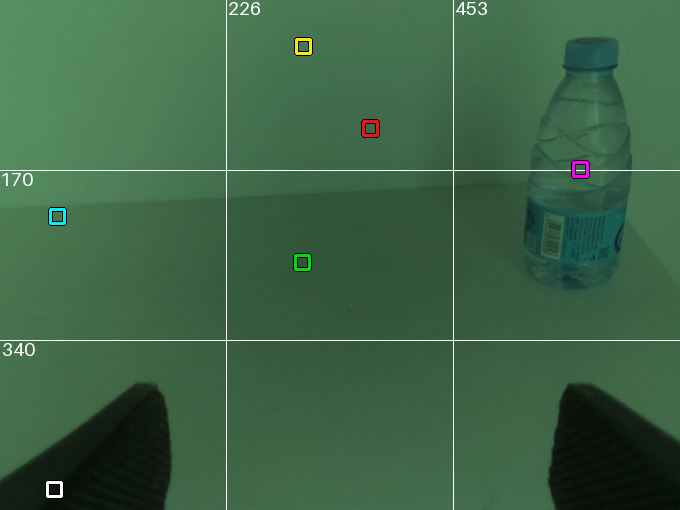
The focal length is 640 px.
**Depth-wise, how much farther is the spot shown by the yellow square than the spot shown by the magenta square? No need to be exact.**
About 6 inches

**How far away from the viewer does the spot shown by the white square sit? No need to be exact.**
About 3 inches

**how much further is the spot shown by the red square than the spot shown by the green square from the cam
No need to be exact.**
About 4 inches

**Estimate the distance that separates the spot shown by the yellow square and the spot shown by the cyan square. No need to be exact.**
About 12 inches

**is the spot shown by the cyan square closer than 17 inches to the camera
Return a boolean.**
False

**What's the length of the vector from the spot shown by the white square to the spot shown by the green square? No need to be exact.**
About 18 inches

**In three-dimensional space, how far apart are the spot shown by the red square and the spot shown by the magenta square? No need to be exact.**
About 10 inches

